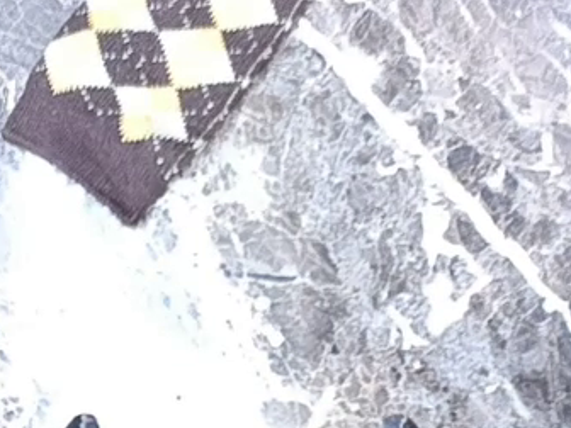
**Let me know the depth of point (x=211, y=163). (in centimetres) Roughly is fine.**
Roughly 21 centimetres from the viewpoint.

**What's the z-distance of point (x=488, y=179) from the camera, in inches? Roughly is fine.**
Looks like 8 inches.

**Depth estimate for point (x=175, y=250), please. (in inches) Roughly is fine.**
Its depth is about 8 inches.

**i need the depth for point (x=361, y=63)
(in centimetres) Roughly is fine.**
Around 21 centimetres.

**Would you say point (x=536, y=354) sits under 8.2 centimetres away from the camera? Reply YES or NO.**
NO.

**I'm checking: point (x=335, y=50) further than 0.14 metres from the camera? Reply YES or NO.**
YES.

